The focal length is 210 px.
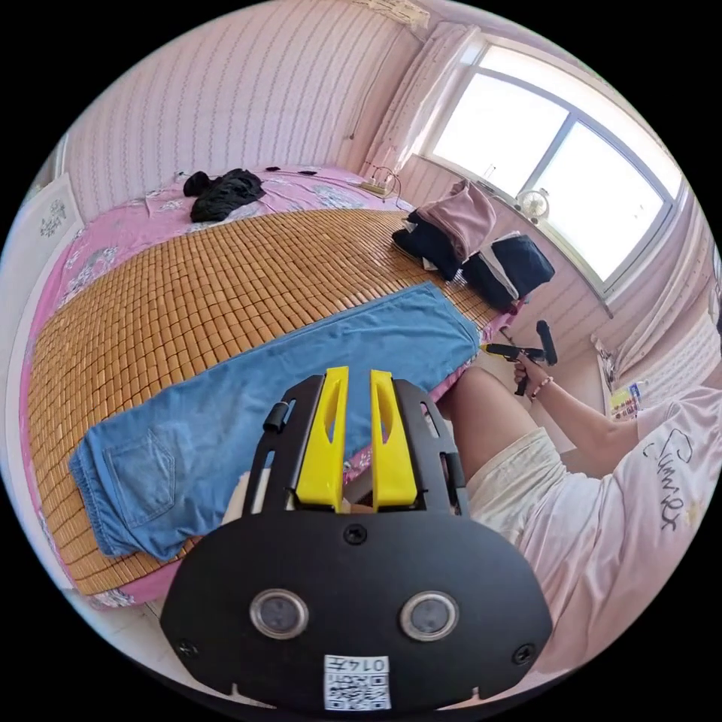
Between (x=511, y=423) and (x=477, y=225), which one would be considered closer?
(x=511, y=423)

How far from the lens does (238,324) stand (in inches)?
16.01

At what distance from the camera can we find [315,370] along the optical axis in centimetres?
39.2

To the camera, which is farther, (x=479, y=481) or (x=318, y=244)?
(x=318, y=244)

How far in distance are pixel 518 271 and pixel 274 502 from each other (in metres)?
0.991

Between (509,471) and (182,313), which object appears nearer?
(509,471)

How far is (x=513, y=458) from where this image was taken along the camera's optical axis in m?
0.306

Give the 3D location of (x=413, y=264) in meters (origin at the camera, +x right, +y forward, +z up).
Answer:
(0.189, 0.742, 0.400)

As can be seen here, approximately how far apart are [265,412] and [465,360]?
518 mm

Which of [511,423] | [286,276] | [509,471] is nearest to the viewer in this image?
[509,471]

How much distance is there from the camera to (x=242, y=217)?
63.1cm

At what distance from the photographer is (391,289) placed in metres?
0.616

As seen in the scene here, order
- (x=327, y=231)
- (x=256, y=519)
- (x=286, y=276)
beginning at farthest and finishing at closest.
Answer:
(x=327, y=231), (x=286, y=276), (x=256, y=519)

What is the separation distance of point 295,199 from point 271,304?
2.573 feet

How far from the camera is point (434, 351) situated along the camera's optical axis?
1.701 ft

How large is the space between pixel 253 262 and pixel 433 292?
56.9cm

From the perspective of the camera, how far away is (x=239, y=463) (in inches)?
10.53

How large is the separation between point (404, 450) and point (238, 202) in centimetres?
110.3

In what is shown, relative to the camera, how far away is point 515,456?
0.306 metres

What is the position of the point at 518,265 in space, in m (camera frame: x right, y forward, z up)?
(0.623, 0.658, 0.415)

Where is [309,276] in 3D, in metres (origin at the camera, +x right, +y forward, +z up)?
(-0.152, 0.548, 0.258)

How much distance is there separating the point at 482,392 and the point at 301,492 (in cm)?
51.5

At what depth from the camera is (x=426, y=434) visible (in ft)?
0.268
